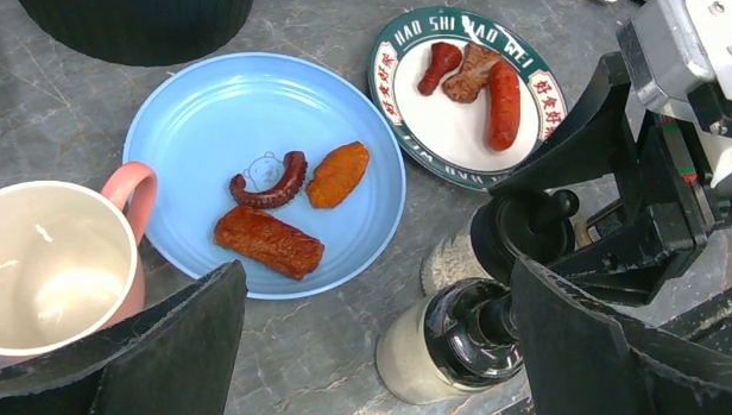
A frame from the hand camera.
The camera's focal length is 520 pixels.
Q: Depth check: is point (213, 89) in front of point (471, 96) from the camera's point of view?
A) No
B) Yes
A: B)
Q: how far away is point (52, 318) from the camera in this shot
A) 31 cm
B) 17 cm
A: A)
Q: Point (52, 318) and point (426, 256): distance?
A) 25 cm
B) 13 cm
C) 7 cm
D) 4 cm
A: A)
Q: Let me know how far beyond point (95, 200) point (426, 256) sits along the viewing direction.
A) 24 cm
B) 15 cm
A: B)
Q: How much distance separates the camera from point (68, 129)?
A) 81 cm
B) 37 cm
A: B)
